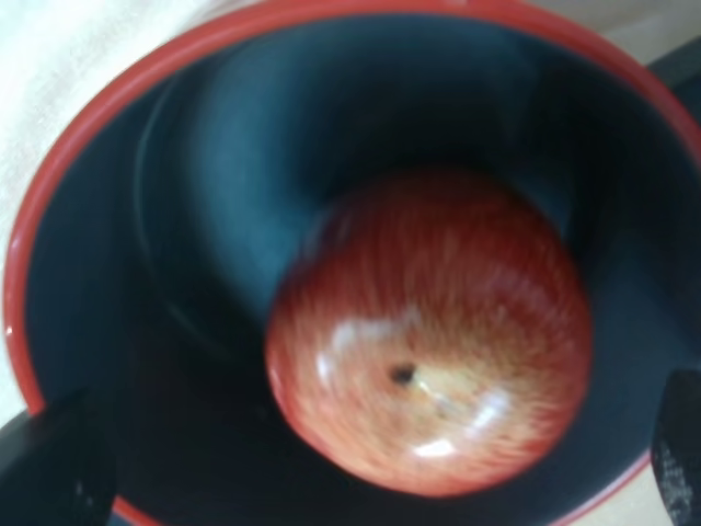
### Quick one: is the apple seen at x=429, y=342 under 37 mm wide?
no

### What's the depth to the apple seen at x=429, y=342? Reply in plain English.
The z-distance from the camera to the apple seen at x=429, y=342 is 5.6 in.

